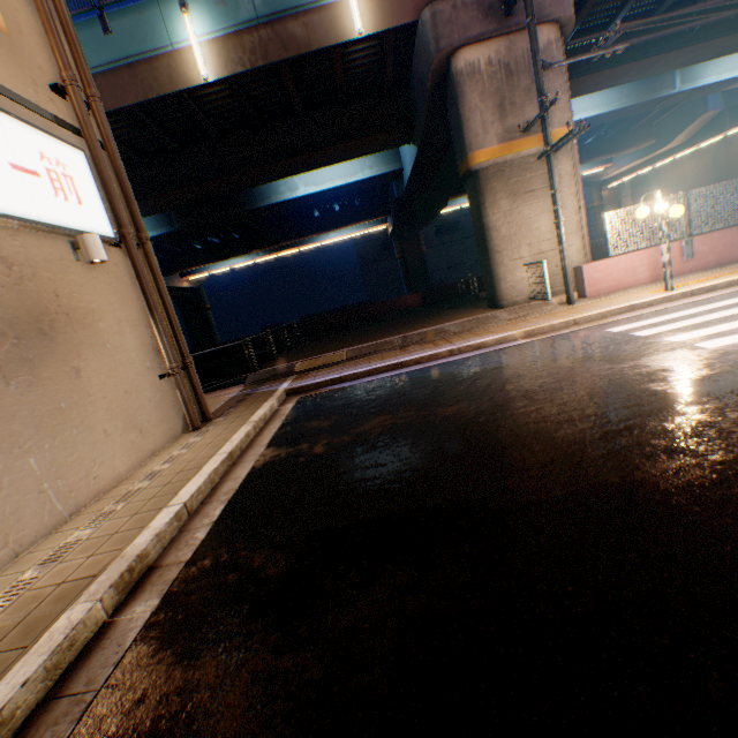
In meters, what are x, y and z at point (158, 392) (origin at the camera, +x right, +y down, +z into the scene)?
(-3.97, 0.45, 6.97)

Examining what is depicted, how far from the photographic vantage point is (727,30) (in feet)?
47.0

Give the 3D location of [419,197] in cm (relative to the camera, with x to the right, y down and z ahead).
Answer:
(346, -1181, 2545)

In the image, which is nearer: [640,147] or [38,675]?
[38,675]

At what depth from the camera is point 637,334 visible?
6949 mm

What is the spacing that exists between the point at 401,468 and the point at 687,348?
16.0ft

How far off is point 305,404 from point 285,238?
88.7ft

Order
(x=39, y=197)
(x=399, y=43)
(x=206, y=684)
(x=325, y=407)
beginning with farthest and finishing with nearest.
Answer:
(x=399, y=43) → (x=325, y=407) → (x=39, y=197) → (x=206, y=684)

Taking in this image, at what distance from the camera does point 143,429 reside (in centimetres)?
632

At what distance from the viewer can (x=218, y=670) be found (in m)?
2.27

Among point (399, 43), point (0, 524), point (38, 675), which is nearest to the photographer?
point (38, 675)

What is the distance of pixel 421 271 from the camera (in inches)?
1642

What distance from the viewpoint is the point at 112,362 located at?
19.6ft

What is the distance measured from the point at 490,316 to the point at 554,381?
591 cm

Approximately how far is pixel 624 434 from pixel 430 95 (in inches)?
513

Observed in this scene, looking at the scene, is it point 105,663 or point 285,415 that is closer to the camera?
point 105,663

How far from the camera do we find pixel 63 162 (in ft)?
18.6

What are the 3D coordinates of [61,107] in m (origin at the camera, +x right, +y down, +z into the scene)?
(-5.22, -4.43, 6.27)

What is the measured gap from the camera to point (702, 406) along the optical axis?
386 centimetres

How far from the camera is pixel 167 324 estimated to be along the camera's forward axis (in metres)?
7.84

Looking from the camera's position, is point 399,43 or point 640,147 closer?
point 399,43

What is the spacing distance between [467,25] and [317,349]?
10952 millimetres

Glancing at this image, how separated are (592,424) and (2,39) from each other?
9.61 m
